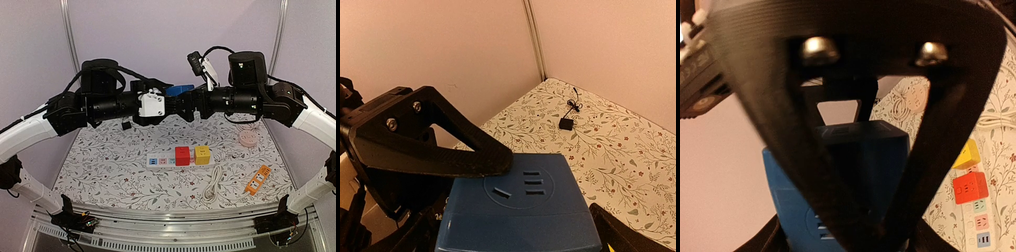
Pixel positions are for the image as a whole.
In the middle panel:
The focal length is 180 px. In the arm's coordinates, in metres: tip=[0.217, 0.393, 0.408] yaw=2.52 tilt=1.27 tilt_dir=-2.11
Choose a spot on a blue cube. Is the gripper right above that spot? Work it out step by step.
Blue cube: at (524, 210)
Where the gripper would land: (510, 217)
Offset right in the picture ≈ 0.013 m
Offset up in the picture ≈ -0.006 m, after correcting for the viewing angle (in raw pixels, the point is above the landing spot)
Picture right, in the arm's axes = (cos(yaw), sin(yaw)) = (cos(2.52), sin(2.52)) = (-0.813, 0.582)
Picture up, in the arm's axes = (-sin(yaw), cos(yaw)) = (-0.582, -0.813)
Move = offset right × picture right + offset up × picture up = 0.013 × (-0.813, 0.582) + (-0.006) × (-0.582, -0.813) = (-0.007, 0.012) m
Target = tip + move = (0.217, 0.393) + (-0.007, 0.012) = (0.210, 0.405) m
Distance to move = √((-0.007)² + 0.012²) = 0.014 m
Lined up (within 0.02 m)? 0.014 < 0.02, so yes
